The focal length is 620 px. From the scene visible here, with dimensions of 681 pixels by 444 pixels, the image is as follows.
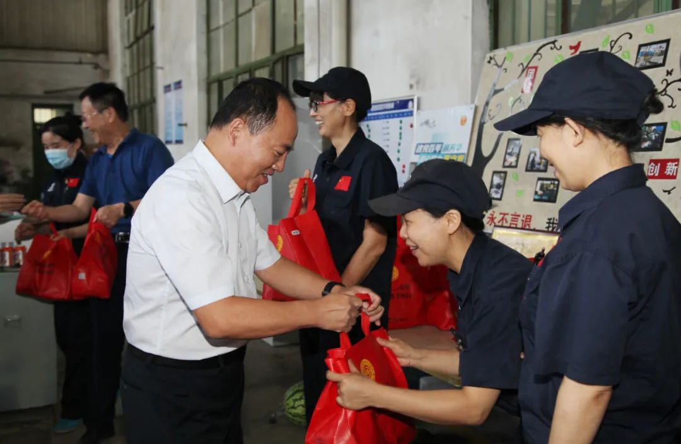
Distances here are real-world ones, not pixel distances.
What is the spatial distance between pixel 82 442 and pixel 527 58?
9.32 ft

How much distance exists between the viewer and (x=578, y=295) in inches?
41.3

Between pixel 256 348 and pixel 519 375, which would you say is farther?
pixel 256 348

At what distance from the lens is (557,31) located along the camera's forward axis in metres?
2.97

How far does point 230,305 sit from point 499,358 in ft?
2.07

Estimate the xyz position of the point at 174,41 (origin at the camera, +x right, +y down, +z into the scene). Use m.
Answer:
(-2.38, -2.59, 8.84)

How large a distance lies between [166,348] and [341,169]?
120 centimetres

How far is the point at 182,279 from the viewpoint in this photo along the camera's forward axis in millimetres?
1368

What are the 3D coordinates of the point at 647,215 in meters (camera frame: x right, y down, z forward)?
(0.54, -0.01, 1.09)

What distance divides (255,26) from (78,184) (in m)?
3.60

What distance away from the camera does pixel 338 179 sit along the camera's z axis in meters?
2.51

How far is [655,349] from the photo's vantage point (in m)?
1.10

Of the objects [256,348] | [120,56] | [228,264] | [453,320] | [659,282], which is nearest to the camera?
[659,282]

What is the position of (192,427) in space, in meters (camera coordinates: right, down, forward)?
(-0.38, 0.53, 1.57)

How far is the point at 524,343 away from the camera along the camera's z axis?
1312mm

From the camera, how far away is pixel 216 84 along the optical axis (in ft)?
25.4

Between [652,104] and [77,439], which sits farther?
[77,439]

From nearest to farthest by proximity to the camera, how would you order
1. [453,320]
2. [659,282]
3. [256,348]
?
[659,282], [453,320], [256,348]

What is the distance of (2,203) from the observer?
341 cm

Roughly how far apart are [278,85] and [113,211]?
62.2 inches

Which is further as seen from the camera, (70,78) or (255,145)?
(70,78)

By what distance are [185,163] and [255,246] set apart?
345mm

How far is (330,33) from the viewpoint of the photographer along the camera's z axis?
460 centimetres
